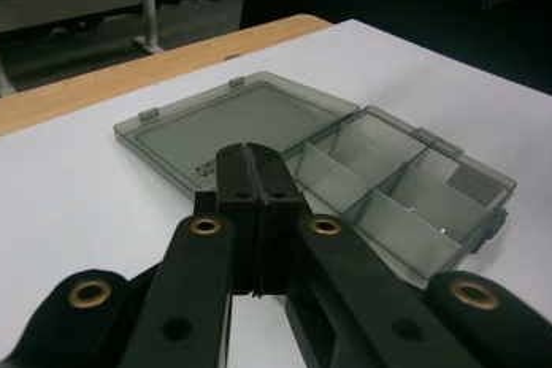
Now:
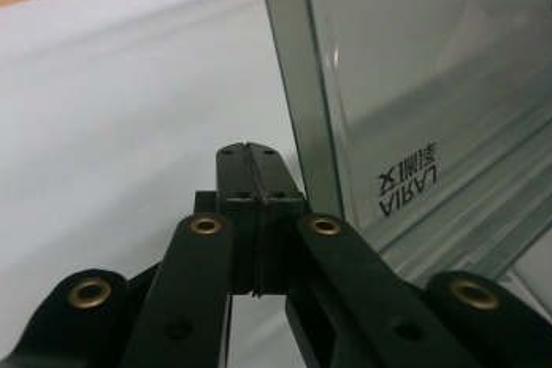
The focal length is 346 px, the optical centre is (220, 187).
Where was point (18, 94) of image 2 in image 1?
[58, 150]
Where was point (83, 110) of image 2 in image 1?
[88, 153]
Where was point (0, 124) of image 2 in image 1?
[50, 161]
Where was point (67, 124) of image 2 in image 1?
[80, 158]
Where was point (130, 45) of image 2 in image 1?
[111, 126]
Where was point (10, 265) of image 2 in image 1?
[55, 210]
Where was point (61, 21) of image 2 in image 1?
[77, 121]
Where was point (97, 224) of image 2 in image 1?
[95, 193]
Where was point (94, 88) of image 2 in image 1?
[93, 144]
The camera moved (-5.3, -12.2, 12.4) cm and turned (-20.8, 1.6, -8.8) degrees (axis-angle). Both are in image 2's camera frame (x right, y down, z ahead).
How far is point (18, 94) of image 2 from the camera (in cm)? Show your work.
In image 1: (58, 150)
Lens distortion: small
With the camera's turn undone = (58, 150) rotated by (20.8, -1.6, 8.8) degrees = (43, -20)
Parallax in y = -20 - 94 = -114 px
Pixels from centre = -20 - 187 = -207 px
Depth = (focal length * move down - pixels from centre * move ahead) / parallax = (346 * (-12.2) - (-207) * 12.4) / (-114) = (-4221.2 - (-2566.8)) / (-114) = -1654.4 / (-114) = 14.5 cm
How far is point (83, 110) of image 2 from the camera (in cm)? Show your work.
In image 1: (88, 153)
Lens distortion: small
With the camera's turn undone = (88, 153) rotated by (20.8, -1.6, 8.8) degrees = (78, -10)
Parallax in y = -10 - 110 = -120 px
Pixels from centre = -10 - 187 = -197 px
Depth = (focal length * move down - pixels from centre * move ahead) / parallax = (346 * (-12.2) - (-197) * 12.4) / (-120) = (-4221.2 - (-2442.8)) / (-120) = -1778.4 / (-120) = 14.8 cm
